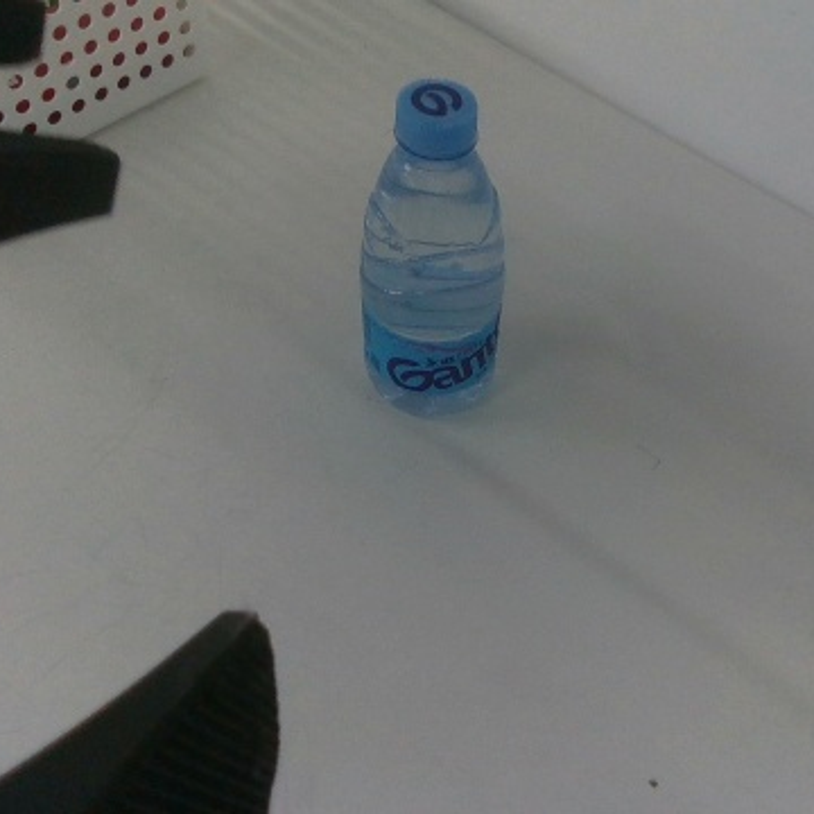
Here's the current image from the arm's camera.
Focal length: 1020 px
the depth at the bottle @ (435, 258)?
16.6 in.
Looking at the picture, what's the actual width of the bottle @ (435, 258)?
Maybe 2.4 in.
